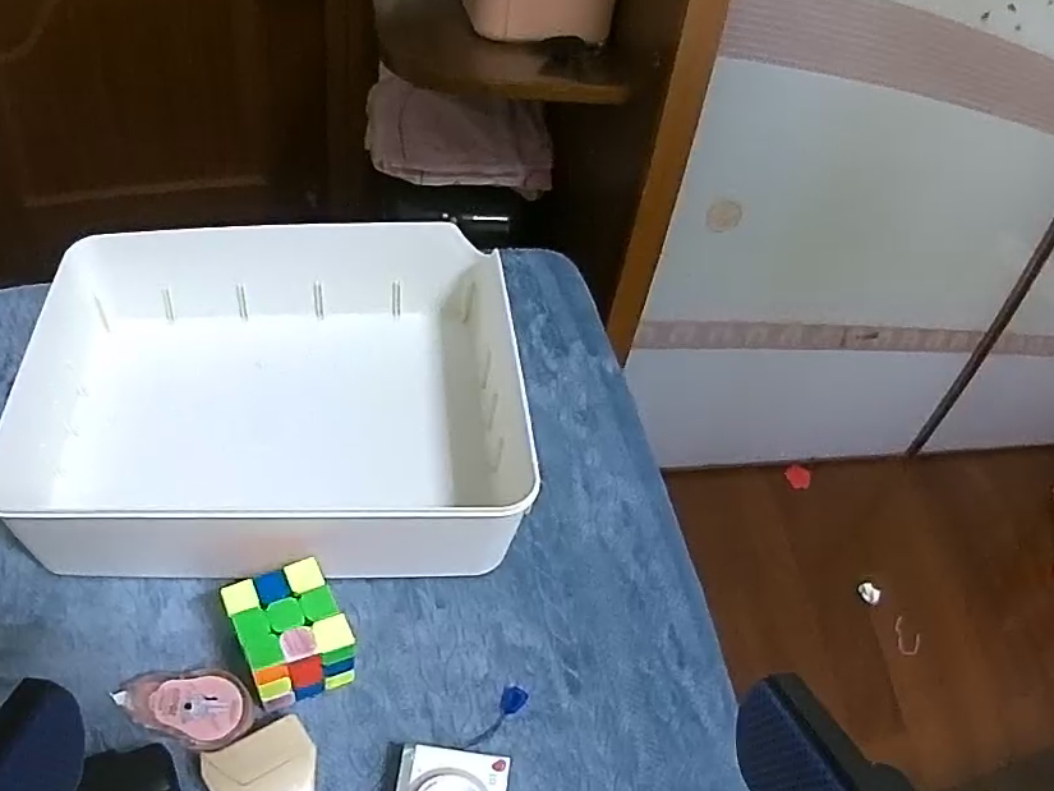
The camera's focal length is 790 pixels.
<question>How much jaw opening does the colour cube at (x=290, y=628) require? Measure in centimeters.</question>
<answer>My estimate is 5.3 cm.</answer>
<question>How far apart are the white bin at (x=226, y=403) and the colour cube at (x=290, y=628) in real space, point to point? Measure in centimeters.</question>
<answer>Straight line: 21.2 cm.</answer>
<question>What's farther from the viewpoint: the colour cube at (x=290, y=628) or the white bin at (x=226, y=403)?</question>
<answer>That's the white bin.</answer>
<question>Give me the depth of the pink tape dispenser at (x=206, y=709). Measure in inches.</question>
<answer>Around 15.4 in.</answer>
